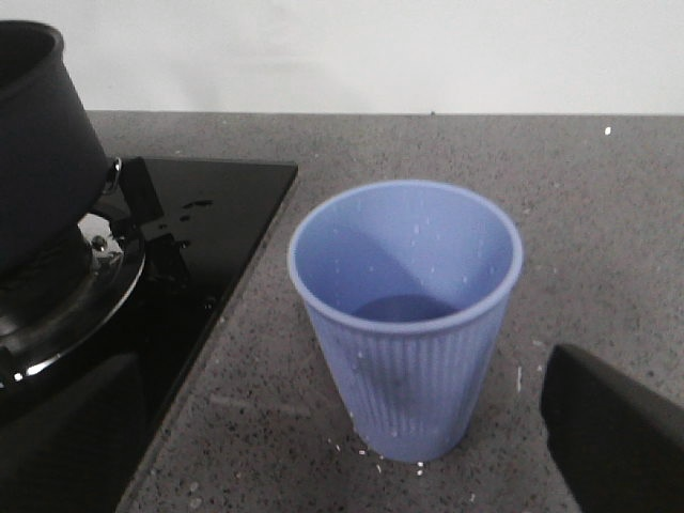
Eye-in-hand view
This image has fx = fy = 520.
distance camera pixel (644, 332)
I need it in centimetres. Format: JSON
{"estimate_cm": 27.8}
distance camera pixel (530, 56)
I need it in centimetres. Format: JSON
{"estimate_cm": 44.8}
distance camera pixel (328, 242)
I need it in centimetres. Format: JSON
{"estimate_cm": 21.7}
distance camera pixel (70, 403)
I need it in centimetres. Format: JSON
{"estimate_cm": 8.6}
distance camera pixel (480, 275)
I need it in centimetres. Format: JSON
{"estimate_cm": 21.8}
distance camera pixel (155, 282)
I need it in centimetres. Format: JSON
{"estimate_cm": 34.1}
